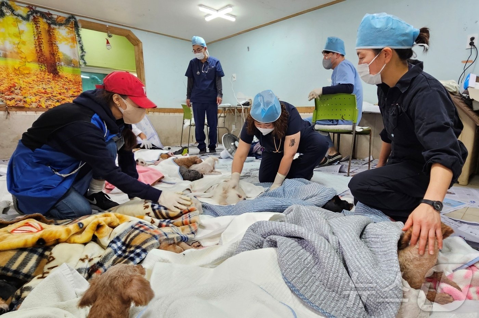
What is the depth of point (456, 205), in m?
1.514
